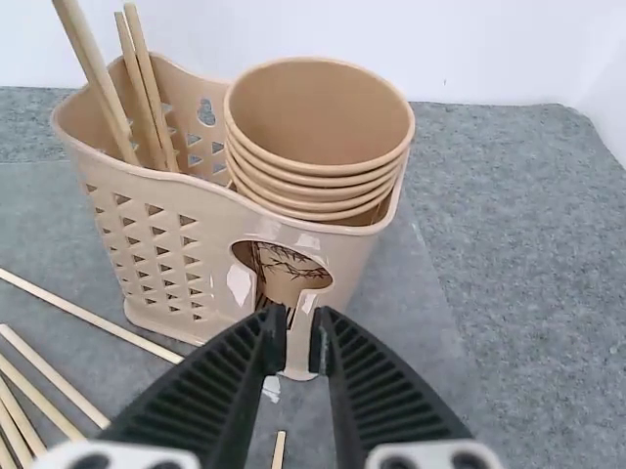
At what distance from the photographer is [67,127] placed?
0.660ft

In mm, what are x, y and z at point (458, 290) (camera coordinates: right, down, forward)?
(115, 46, 343)

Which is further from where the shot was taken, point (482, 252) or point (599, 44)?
point (599, 44)

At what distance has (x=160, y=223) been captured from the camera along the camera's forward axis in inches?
8.43

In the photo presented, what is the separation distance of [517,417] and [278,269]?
19.0 cm

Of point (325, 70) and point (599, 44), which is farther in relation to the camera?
point (599, 44)

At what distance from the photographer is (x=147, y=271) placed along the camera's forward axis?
0.254 metres

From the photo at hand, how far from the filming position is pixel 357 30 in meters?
0.449

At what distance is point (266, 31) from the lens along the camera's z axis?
0.438 metres

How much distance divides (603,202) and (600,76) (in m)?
0.196

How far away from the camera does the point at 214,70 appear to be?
463 millimetres

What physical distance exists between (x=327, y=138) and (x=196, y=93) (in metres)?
0.081

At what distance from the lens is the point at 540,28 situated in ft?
1.552

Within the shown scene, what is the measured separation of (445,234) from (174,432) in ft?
1.078

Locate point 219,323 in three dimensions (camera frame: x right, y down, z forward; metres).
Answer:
(-0.056, 0.058, 0.279)

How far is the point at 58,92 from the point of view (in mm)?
447

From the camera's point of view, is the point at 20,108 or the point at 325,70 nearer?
the point at 325,70

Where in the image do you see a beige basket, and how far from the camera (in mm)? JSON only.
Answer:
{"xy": [148, 225], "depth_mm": 219}
